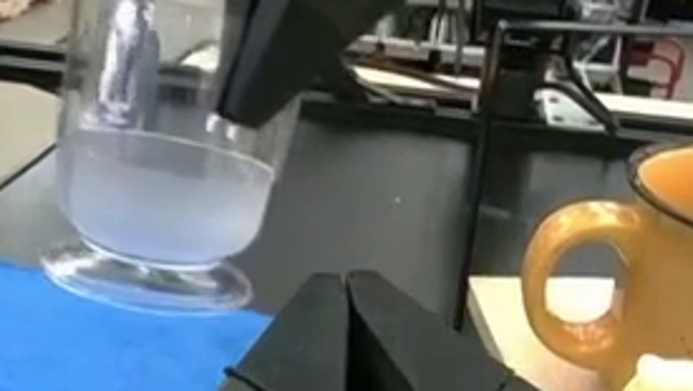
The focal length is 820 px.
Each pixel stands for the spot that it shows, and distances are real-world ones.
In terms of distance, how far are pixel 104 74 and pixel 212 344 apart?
0.809 ft

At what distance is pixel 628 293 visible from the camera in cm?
33.7

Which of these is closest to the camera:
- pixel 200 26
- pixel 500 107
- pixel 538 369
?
pixel 200 26

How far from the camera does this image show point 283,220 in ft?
1.858

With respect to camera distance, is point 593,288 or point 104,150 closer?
point 104,150

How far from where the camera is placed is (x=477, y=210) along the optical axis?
0.591 m

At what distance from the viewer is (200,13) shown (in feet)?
0.689

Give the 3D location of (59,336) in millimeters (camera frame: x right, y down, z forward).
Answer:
(-154, 75, 421)

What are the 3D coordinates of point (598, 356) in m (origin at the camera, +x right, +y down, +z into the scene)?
(0.102, 0.066, 0.348)

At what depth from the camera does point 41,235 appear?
1.683 ft

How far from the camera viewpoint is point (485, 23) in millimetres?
698

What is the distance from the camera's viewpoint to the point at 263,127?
0.220 meters

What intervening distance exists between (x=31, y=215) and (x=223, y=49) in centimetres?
37.6

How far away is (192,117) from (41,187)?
1.337 feet

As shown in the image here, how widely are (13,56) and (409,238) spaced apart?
46.8cm

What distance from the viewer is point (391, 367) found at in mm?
79

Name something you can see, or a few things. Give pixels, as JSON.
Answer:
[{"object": "clear cup", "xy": [160, 162]}]

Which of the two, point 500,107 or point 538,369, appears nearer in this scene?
point 538,369
